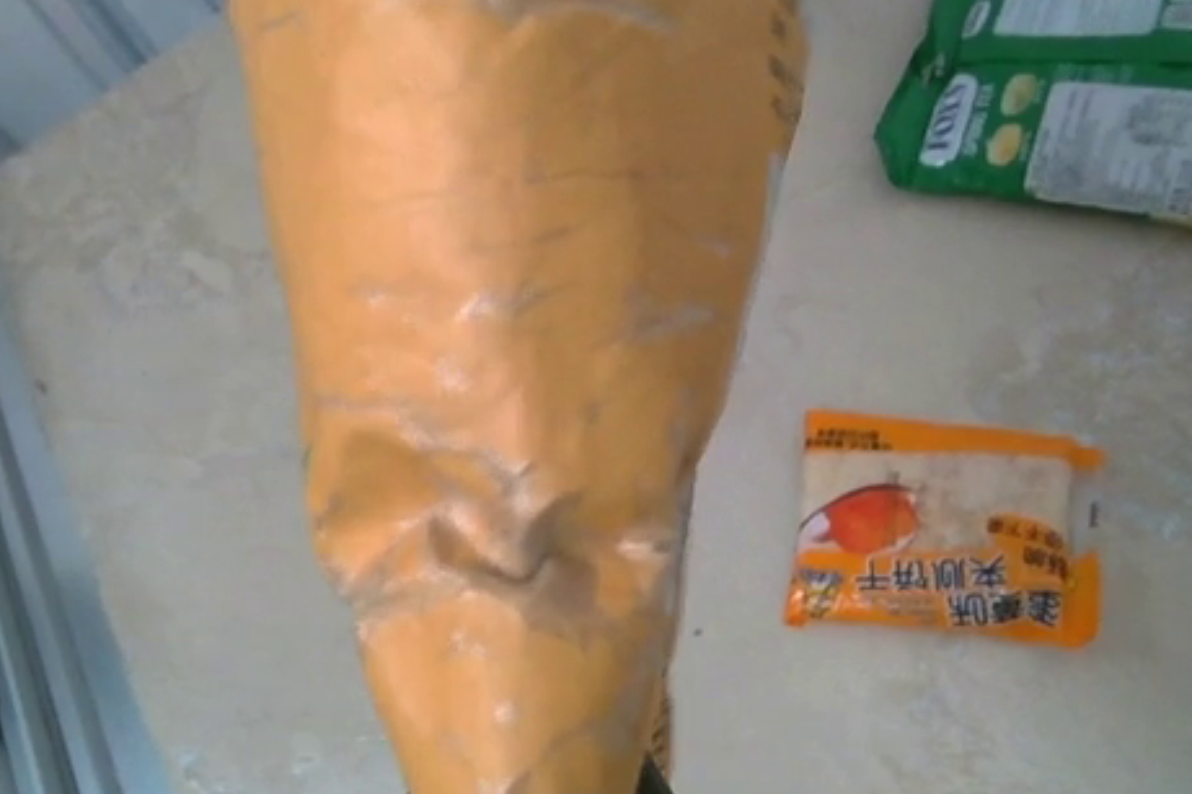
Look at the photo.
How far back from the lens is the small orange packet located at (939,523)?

About 33.4 centimetres.

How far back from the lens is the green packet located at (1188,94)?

About 37.5 centimetres.

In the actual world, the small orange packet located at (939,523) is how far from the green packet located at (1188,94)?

Somewhere around 19.2 centimetres.

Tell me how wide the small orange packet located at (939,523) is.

9.0 centimetres wide.

